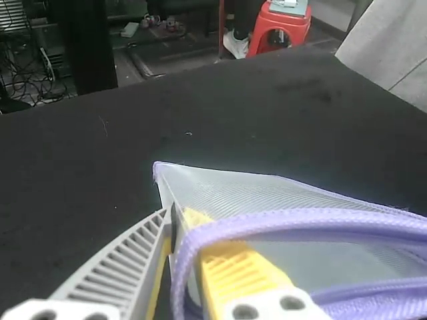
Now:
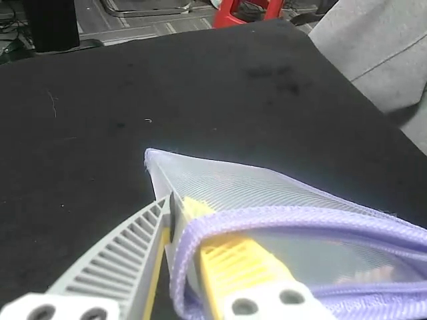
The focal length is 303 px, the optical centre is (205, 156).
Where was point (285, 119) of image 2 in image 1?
[321, 124]
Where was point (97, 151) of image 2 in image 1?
[143, 161]
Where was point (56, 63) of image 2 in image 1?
[106, 95]
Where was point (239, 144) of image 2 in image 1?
[277, 148]
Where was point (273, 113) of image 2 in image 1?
[307, 120]
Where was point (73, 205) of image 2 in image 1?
[124, 206]
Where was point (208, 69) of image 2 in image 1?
[240, 89]
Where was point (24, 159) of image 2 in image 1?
[80, 170]
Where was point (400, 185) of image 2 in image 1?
out of view
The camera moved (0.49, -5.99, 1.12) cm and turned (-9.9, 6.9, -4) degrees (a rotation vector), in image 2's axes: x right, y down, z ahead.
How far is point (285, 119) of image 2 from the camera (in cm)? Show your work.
Match in image 1: (321, 124)
Lens distortion: small
Without the rotation = (321, 124) rotated by (9.9, -6.9, 4) degrees = (287, 79)
Shift in y = 79 - 119 = -40 px
Pixels from centre = 79 - 156 = -77 px
Depth = (focal length · move down - pixels from centre · move ahead) / shift = (303 · (-5.99) - (-77) · 1.12) / (-40) = (-1814.97 - (-86.24)) / (-40) = -1728.73 / (-40) = 43.2 cm
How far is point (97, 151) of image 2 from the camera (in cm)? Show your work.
Match in image 1: (143, 161)
Lens distortion: small
Without the rotation = (143, 161) rotated by (9.9, -6.9, 4) degrees = (104, 102)
Shift in y = 102 - 151 = -49 px
Pixels from centre = 102 - 156 = -54 px
Depth = (focal length · move down - pixels from centre · move ahead) / shift = (303 · (-5.99) - (-54) · 1.12) / (-49) = (-1814.97 - (-60.48)) / (-49) = -1754.49 / (-49) = 35.8 cm
